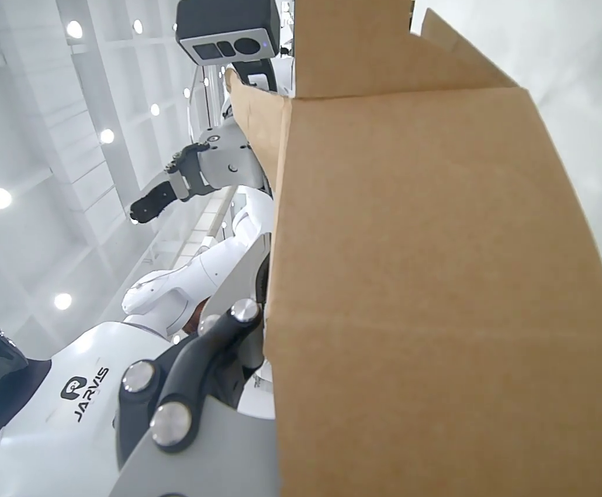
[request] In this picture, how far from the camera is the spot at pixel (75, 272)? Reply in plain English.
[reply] Its depth is about 3.76m.
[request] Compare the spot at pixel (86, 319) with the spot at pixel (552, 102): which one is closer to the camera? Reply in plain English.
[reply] the spot at pixel (552, 102)
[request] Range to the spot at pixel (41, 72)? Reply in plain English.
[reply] Close to 3.07m.
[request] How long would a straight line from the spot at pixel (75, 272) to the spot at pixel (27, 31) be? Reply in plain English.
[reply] 3.15m or so.
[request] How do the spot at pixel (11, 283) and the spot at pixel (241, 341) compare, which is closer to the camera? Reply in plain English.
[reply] The spot at pixel (241, 341) is nearer.
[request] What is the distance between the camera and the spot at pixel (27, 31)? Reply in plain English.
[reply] I'd estimate 2.81m.
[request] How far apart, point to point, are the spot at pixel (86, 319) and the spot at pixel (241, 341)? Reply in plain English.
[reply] Around 5.11m.
